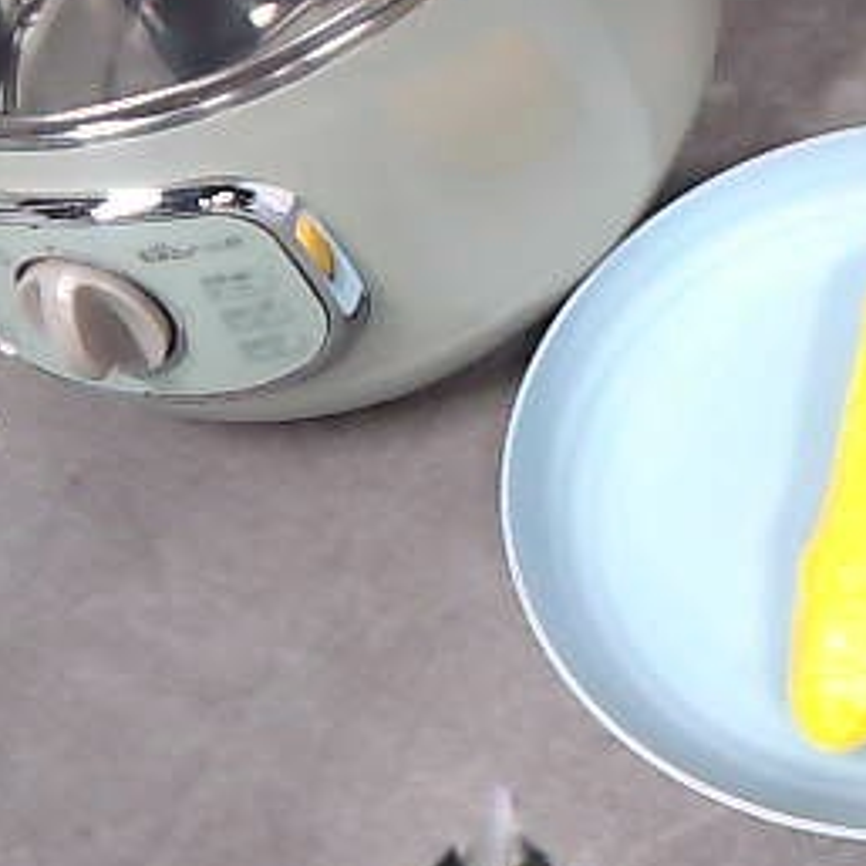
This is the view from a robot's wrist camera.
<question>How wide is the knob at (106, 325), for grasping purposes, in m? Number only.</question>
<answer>0.035</answer>
